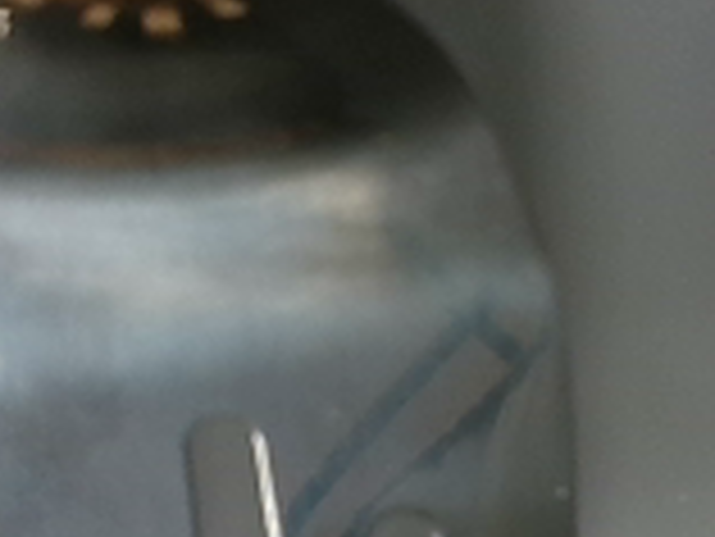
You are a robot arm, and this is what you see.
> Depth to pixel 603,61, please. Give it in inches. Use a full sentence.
From where the picture was taken, pixel 603,61 is about 5.2 inches away.
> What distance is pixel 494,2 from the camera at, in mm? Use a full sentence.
Along the camera's viewing axis, pixel 494,2 is 129 millimeters out.
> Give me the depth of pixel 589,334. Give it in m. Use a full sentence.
The depth of pixel 589,334 is 0.143 meters.
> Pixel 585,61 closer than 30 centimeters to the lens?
yes
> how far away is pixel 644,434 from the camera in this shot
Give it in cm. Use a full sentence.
Along the camera's viewing axis, pixel 644,434 is 14.8 centimeters out.
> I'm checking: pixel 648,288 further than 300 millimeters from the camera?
no
